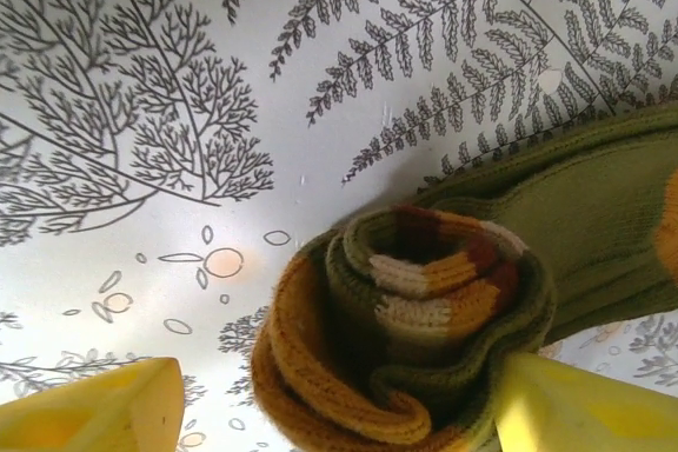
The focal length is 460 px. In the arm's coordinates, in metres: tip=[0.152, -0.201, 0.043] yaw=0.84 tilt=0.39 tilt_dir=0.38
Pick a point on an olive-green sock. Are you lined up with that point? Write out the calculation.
Olive-green sock: pixel (479, 293)
Spot straight below the gripper: (337, 378)
Offset right in the picture ≈ 0.027 m
Offset up in the picture ≈ 0.020 m
Picture right, in the arm's axes = (cos(yaw), sin(yaw)) = (cos(0.84), sin(0.84)) = (0.667, 0.745)
Picture up, in the arm's axes = (-sin(yaw), cos(yaw)) = (-0.745, 0.667)
Move = offset right * picture right + offset up * picture up = 0.027 * (0.667, 0.745) + 0.020 * (-0.745, 0.667) = (0.003, 0.033) m
Target = tip + move = (0.152, -0.201) + (0.003, 0.033) = (0.155, -0.168) m
Length of the move = sqrt(0.003^2 + 0.033^2) = 0.033 m
Lined up (within 0.02 m)? 0.033 >= 0.02, so no
